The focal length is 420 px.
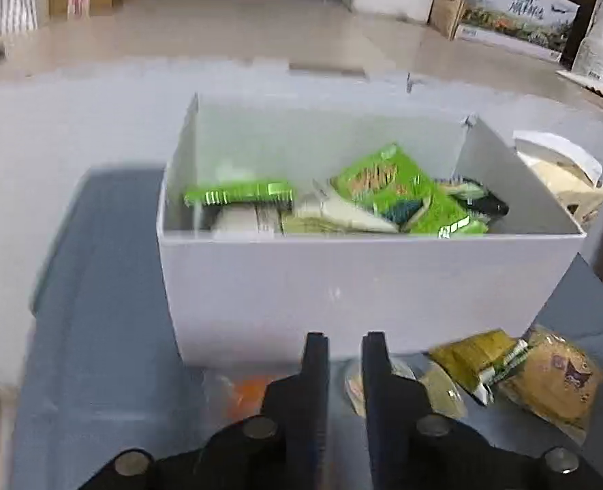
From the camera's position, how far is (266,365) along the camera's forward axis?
0.298 m

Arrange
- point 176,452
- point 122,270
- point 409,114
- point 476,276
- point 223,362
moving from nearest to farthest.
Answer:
point 176,452 < point 476,276 < point 223,362 < point 122,270 < point 409,114

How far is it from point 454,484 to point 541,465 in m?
0.020

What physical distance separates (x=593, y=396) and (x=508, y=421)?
8.3 centimetres

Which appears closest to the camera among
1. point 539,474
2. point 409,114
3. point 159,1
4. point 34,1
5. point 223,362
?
point 539,474

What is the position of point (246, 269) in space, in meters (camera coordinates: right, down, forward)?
(-0.031, 0.014, 0.230)

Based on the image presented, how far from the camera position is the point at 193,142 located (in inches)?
14.39

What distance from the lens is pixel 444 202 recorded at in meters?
0.312

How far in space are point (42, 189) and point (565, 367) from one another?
0.606 meters

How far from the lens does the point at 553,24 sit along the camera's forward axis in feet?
2.282

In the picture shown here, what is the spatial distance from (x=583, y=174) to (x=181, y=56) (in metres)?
0.479

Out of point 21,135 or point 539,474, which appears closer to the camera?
point 539,474

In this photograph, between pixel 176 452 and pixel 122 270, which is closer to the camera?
pixel 176 452

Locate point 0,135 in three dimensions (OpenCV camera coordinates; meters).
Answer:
(-0.372, -0.129, 0.402)

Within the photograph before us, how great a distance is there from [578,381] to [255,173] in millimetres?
361

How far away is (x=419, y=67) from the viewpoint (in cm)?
48.9

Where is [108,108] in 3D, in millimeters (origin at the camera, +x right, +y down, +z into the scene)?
(-218, -149, 415)

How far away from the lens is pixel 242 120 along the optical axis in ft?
1.260

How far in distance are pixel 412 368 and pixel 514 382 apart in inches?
3.22

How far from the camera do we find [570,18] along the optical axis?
68.3 cm

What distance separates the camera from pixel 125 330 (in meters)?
0.303

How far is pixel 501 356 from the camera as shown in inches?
11.08

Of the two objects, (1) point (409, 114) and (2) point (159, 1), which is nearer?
(1) point (409, 114)
